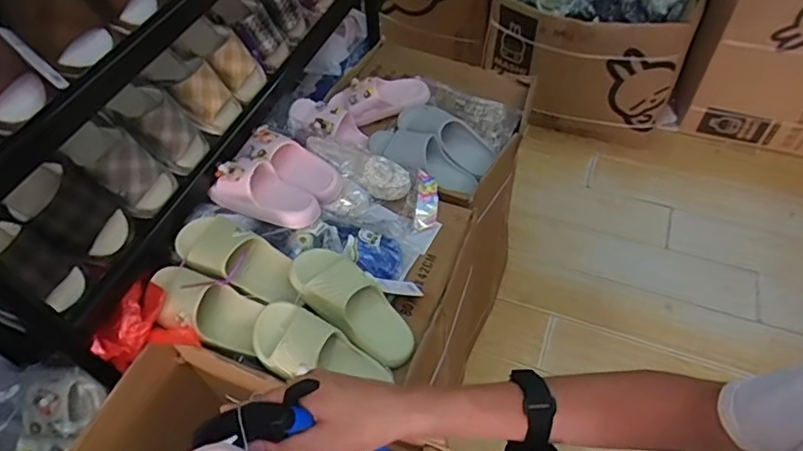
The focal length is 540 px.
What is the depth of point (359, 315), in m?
0.826
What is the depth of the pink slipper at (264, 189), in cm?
96.5
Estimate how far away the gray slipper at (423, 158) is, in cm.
116.4
